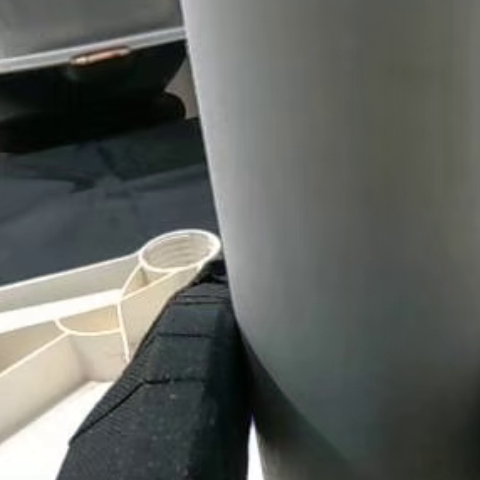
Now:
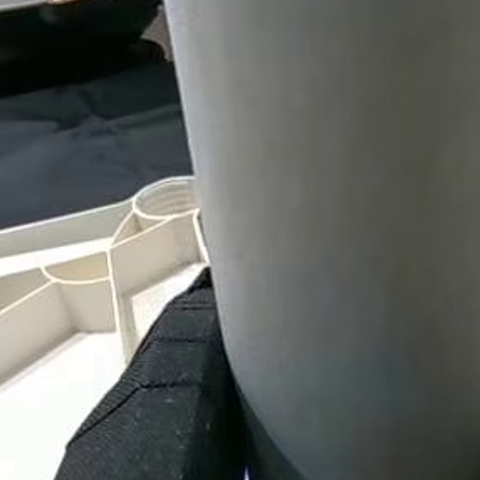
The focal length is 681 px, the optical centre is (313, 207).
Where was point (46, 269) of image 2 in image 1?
[60, 321]
